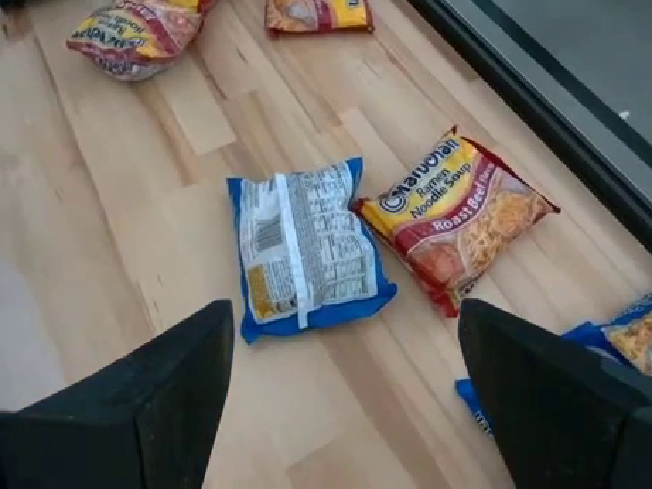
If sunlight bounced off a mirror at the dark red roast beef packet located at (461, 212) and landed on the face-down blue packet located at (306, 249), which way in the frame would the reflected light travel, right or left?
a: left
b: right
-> a
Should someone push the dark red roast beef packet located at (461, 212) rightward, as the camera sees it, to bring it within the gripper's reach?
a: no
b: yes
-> a
